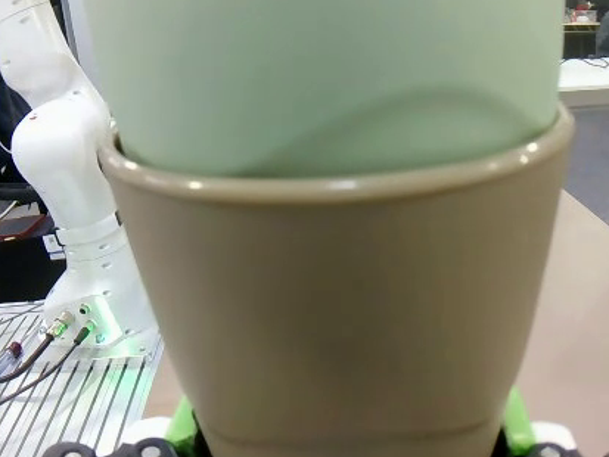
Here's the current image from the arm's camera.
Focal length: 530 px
Of the spot at 201,435 and the spot at 594,193, is the latter farther from the camera? Reply YES or NO.
YES
Which one is more in the foreground, the spot at 140,412 or the spot at 155,397? Answer in a sentence.
Between the spot at 155,397 and the spot at 140,412, the nearer to the camera turns out to be the spot at 155,397.
Give the depth of the spot at 154,440 relative to the camera. Answer in a sentence.
The spot at 154,440 is at a depth of 9.8cm.
How much distance separates the camera from the spot at 406,131? Answer in a sentence.
The depth of the spot at 406,131 is 5.9cm.
